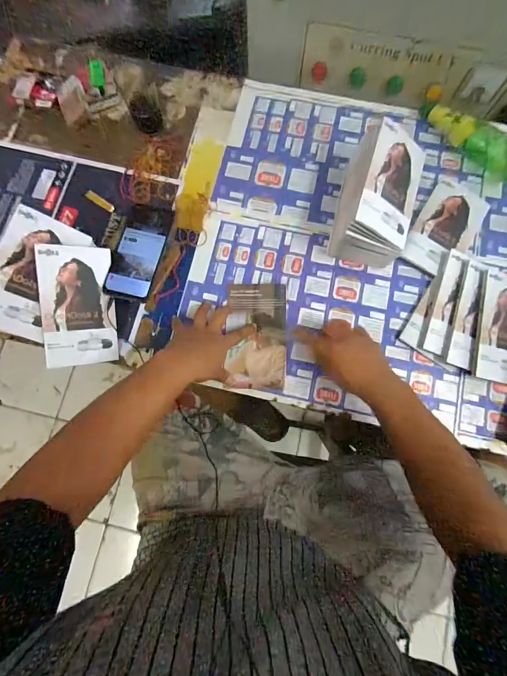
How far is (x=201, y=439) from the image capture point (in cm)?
51.9

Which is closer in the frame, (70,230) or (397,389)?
(397,389)

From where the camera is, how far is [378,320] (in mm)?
559

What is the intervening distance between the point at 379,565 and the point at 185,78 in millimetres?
904

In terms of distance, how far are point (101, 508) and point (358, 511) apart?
1.046 meters

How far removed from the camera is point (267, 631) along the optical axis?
14.07 inches

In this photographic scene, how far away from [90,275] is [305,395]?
0.385 meters

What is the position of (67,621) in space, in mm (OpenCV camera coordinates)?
(-164, 249, 289)

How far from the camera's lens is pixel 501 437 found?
1.703 ft

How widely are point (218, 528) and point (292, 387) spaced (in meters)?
0.228

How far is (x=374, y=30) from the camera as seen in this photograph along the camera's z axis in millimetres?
587

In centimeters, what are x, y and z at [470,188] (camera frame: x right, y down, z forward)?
(39.6, -27.3, 60.2)

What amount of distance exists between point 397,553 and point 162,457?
0.358 metres

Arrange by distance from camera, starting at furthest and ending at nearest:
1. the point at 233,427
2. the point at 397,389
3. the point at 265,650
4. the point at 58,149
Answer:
1. the point at 58,149
2. the point at 233,427
3. the point at 397,389
4. the point at 265,650

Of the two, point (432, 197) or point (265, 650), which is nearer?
point (265, 650)

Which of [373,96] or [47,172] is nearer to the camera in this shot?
[47,172]

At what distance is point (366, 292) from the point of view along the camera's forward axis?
0.569m

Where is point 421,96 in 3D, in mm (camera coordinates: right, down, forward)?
(335, -482, 657)

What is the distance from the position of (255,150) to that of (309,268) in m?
0.256

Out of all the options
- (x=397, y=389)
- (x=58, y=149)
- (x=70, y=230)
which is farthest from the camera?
(x=58, y=149)

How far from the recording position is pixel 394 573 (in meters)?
0.434

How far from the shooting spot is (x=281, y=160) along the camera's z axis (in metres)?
0.621

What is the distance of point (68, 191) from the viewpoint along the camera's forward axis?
60.4 centimetres
